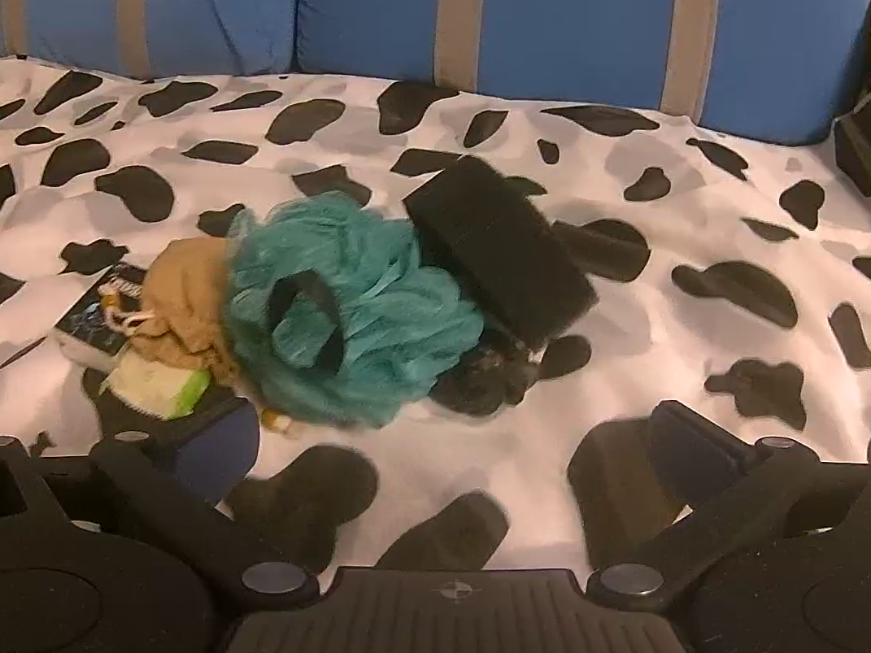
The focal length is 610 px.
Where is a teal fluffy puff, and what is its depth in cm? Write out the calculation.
Location: (407, 319)
Edges: (266, 221), (408, 401)
Size in the image = sqrt((408 - 266)^2 + (401 - 221)^2) = 229 px
Real size ≈ 10.5 cm
Depth = focal length * real size / size in the image = 610 * 10.5 / 229 = 28.0 cm
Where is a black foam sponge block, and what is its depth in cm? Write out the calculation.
Location: (479, 227)
Edges: (432, 179), (567, 327)
Size in the image = sqrt((567 - 432)^2 + (327 - 179)^2) = 200 px
Real size ≈ 9.5 cm
Depth = focal length * real size / size in the image = 610 * 9.5 / 200 = 29.0 cm
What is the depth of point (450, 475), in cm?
27.1
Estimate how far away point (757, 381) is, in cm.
30.7
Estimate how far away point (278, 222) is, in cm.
27.6
